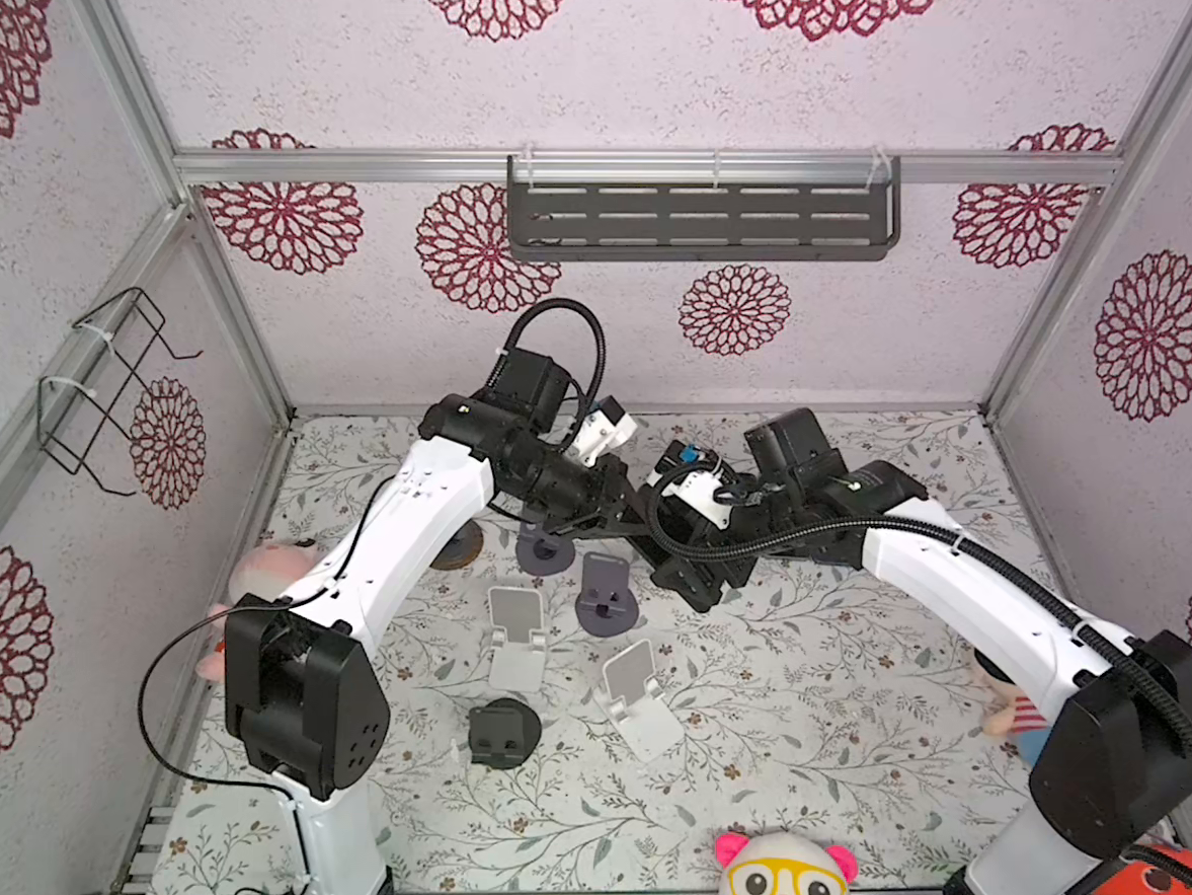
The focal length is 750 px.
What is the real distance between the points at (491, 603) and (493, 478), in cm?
33.5
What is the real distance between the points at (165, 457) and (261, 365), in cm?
26.4
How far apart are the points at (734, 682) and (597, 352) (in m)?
0.452
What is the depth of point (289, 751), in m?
0.502
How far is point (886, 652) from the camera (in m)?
0.966
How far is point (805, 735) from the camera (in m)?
0.897
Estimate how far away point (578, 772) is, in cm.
87.0
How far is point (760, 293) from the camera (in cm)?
113.1
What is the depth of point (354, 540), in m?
0.527
